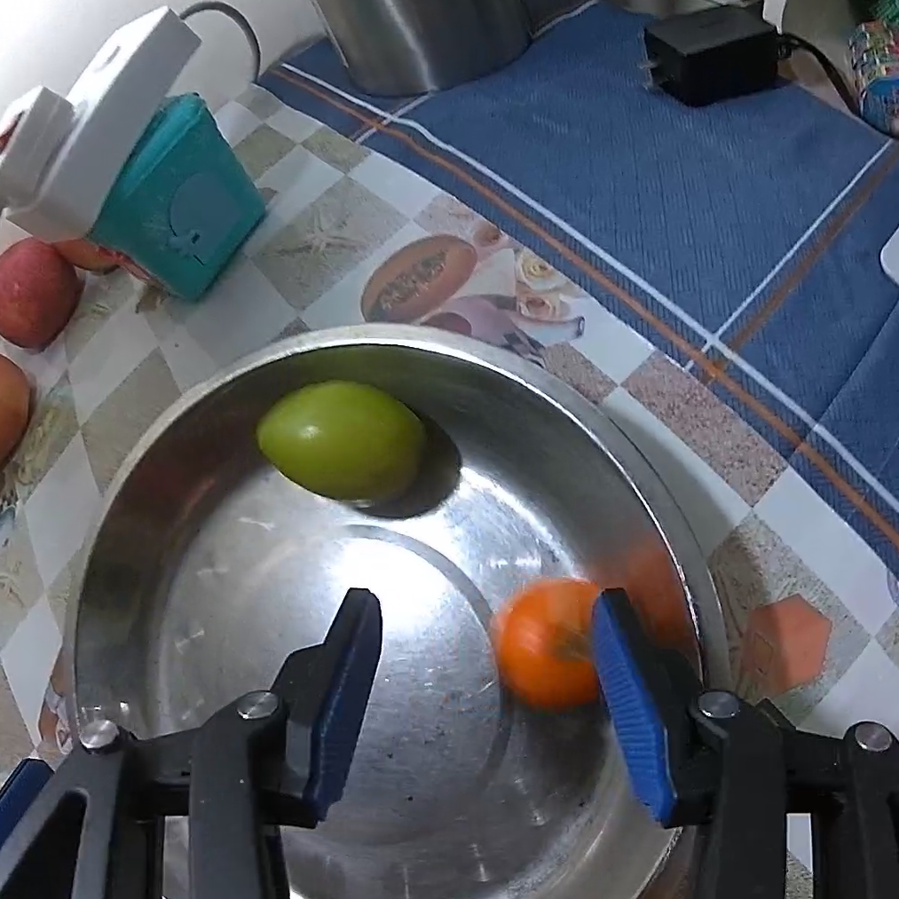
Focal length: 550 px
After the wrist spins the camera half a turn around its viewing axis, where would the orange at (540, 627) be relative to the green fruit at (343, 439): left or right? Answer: left
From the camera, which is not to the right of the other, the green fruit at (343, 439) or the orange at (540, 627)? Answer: the green fruit
